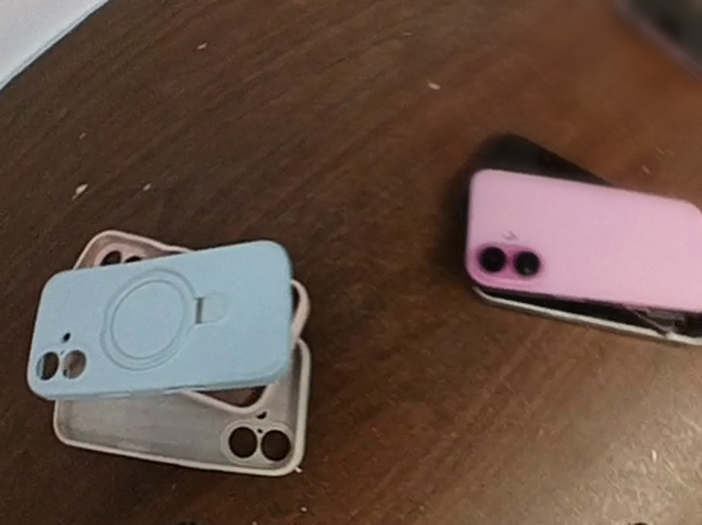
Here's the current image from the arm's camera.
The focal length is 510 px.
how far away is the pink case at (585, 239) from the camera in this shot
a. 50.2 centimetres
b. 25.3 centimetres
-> b
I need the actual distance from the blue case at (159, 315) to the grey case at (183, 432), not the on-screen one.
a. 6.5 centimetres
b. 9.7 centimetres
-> a
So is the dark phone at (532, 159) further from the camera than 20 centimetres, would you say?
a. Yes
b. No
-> a
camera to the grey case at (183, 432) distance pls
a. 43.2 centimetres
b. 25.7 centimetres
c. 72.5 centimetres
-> b
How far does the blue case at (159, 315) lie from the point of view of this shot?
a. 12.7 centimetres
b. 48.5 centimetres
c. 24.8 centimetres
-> c
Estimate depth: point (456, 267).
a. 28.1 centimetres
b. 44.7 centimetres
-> a
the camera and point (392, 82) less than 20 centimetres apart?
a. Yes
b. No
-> b
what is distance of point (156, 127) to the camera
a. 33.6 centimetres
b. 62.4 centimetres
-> a
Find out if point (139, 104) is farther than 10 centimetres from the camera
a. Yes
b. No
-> a
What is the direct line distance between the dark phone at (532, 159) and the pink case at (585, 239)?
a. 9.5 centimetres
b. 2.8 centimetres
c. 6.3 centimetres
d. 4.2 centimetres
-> c
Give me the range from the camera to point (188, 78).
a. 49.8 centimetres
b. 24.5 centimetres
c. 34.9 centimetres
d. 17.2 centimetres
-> c
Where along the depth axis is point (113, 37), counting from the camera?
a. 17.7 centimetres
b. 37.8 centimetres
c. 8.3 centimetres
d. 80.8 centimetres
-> b
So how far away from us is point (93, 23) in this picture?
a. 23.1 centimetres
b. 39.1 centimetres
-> b
